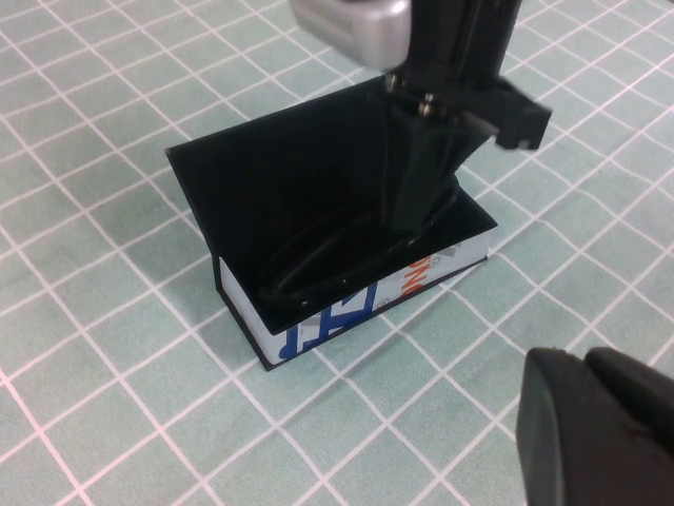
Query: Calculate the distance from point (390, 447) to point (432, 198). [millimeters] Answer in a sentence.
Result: Taking depth into account, point (390, 447) and point (432, 198) are 139 mm apart.
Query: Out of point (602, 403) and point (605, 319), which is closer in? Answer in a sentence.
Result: Between point (602, 403) and point (605, 319), the one that comes first in depth is point (602, 403).
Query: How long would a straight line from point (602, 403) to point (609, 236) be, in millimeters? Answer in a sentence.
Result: The segment joining point (602, 403) and point (609, 236) has a length of 391 mm.
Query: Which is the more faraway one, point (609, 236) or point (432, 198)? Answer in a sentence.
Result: Between point (609, 236) and point (432, 198), the object deeper in the scene is point (609, 236).
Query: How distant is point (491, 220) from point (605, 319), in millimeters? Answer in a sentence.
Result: Measured point to point, point (605, 319) and point (491, 220) are 95 mm apart.
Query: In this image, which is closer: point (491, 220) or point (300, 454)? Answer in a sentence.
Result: Of point (491, 220) and point (300, 454), the one in front from the camera's view is point (300, 454).
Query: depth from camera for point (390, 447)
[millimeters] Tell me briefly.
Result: The camera's distance to point (390, 447) comes out to 343 mm.
